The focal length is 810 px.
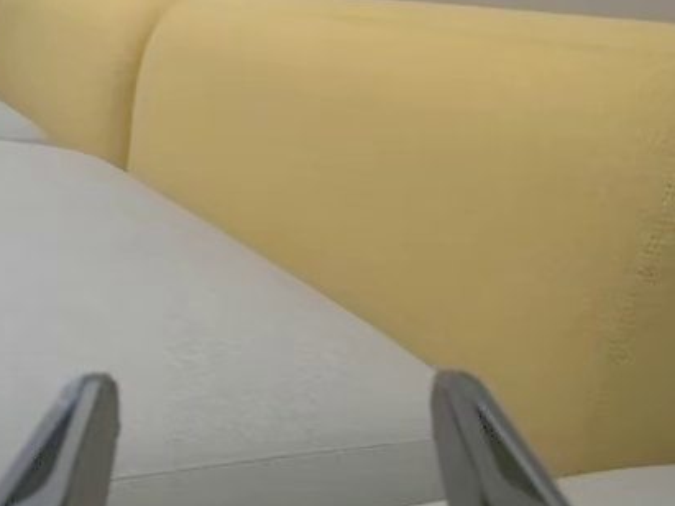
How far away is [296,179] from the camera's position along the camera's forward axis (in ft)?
3.427

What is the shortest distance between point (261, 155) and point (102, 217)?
0.261 m

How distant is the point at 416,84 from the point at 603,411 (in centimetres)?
39.6

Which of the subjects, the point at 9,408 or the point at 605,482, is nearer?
the point at 9,408

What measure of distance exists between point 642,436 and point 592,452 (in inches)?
1.87

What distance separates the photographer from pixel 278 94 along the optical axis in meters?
1.103

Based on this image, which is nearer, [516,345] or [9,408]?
[9,408]

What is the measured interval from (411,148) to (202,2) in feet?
2.250

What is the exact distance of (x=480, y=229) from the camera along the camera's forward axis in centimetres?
78.4

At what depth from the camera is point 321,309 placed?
0.816 meters

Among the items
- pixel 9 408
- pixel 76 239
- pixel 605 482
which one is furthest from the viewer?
pixel 76 239

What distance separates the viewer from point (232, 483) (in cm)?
51.5

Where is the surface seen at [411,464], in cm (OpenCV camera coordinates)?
(5.6, 16.1, 60.6)

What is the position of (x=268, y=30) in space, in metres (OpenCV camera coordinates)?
(-0.100, -0.314, 1.171)

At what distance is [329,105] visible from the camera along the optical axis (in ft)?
3.294

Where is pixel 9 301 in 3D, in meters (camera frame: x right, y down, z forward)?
(-0.260, 0.038, 0.614)

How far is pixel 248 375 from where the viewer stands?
0.600 m

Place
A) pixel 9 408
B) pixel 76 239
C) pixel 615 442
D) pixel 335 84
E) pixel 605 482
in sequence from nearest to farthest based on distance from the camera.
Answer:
pixel 9 408 < pixel 605 482 < pixel 615 442 < pixel 76 239 < pixel 335 84

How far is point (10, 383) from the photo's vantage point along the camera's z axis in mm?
503

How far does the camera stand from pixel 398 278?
866 millimetres

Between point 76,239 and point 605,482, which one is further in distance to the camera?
point 76,239

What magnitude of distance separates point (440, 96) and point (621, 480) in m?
0.438

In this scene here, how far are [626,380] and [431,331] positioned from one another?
200mm
